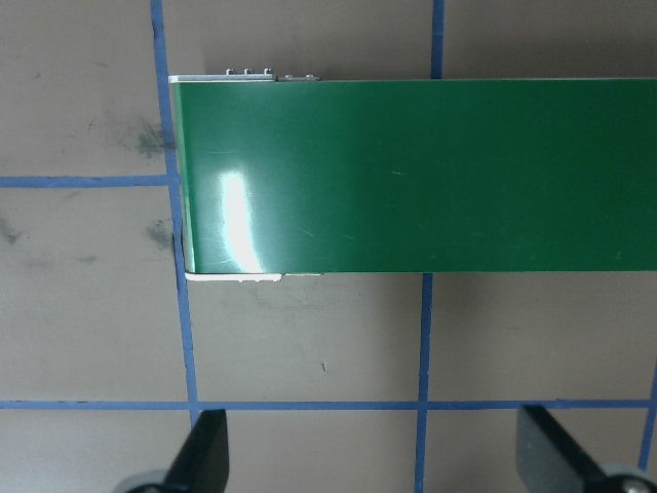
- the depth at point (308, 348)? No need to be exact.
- 48 centimetres from the camera.
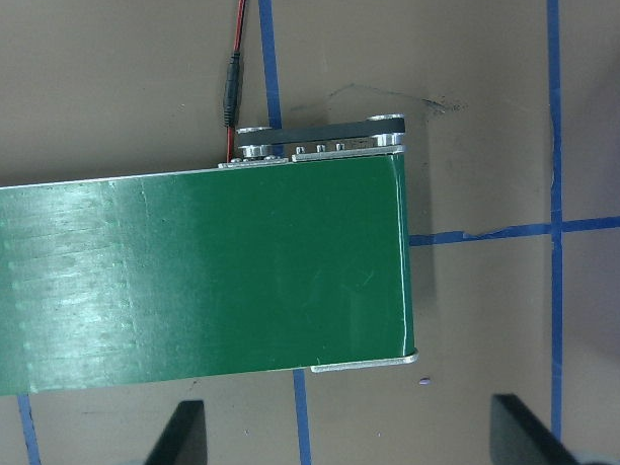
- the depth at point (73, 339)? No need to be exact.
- 34 centimetres from the camera.
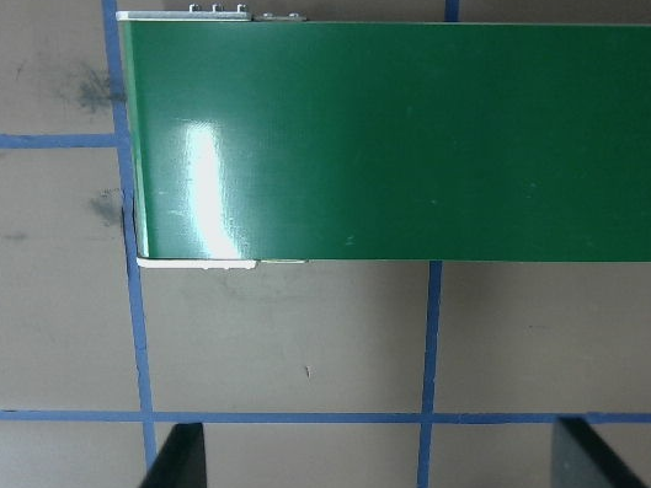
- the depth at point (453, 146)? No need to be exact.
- 36 centimetres from the camera.
